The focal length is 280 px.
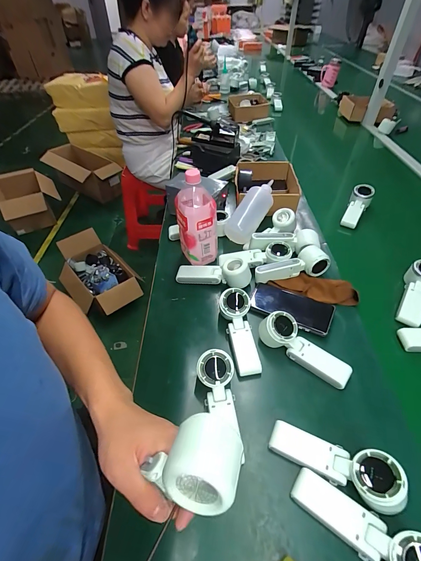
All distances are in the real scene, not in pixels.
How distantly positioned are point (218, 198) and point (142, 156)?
79.6 centimetres

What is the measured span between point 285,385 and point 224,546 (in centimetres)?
22.9

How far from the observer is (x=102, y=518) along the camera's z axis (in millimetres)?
402

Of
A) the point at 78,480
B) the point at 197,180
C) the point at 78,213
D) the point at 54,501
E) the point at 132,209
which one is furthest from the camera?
the point at 78,213

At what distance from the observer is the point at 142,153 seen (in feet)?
4.45

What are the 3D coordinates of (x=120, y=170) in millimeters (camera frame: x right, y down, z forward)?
(-685, -831, 2102)

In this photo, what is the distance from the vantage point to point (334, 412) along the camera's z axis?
43.8 centimetres

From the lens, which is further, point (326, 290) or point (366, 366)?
point (326, 290)

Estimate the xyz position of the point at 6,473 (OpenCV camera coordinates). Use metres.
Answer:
(-0.163, 0.154, 0.222)

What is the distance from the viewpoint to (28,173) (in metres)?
1.95

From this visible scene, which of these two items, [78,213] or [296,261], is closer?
[296,261]

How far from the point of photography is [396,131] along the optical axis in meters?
1.19

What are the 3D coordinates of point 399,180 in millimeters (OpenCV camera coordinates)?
(715, -381, 1051)

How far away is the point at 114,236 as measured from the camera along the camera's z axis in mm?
1977

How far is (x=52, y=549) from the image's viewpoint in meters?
0.28

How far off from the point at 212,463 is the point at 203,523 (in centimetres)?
22.6

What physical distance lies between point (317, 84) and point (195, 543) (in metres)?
2.34

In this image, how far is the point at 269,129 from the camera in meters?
1.29

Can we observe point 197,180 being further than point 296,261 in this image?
No

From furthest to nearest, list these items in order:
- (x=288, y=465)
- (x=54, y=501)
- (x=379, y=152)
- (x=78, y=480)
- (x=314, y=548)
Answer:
(x=379, y=152) > (x=288, y=465) > (x=314, y=548) > (x=78, y=480) > (x=54, y=501)

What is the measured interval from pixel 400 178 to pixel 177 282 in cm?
98.1

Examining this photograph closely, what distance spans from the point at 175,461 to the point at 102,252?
152.3cm

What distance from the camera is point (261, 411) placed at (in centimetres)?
45.1
